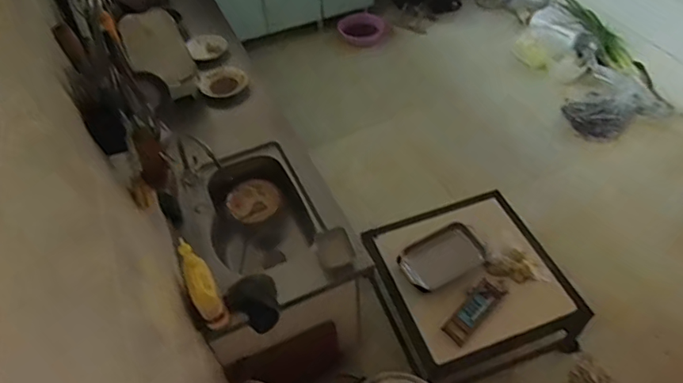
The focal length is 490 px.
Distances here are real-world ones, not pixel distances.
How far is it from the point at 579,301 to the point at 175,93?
1.835m

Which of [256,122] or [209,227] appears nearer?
[209,227]

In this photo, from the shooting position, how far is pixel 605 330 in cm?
202.0

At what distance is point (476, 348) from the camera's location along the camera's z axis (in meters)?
1.812

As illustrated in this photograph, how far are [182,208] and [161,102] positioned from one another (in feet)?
1.211

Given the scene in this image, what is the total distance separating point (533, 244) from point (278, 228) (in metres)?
1.057

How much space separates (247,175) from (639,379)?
175.9cm

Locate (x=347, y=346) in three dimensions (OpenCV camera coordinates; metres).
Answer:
(0.022, 0.576, 1.827)

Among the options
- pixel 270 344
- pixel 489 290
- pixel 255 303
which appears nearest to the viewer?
pixel 255 303

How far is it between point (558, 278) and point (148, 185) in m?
1.587

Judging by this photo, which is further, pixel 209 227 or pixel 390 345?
pixel 390 345

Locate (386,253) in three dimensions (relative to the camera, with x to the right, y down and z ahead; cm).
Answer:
(18.3, 25.5, 202.3)

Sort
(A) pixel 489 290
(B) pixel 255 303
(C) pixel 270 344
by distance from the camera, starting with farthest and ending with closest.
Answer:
(A) pixel 489 290, (C) pixel 270 344, (B) pixel 255 303

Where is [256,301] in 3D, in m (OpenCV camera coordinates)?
(-0.250, 0.324, 1.447)

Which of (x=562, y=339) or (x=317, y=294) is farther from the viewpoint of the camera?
(x=562, y=339)

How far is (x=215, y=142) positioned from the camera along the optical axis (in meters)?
2.103

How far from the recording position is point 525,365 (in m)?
2.019

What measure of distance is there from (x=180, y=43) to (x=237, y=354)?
127.5cm

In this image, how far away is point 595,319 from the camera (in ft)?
6.665

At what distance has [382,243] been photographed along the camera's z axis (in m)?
2.060

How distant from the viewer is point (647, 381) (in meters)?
1.994

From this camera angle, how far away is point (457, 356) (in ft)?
5.851

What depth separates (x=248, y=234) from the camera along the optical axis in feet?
6.127
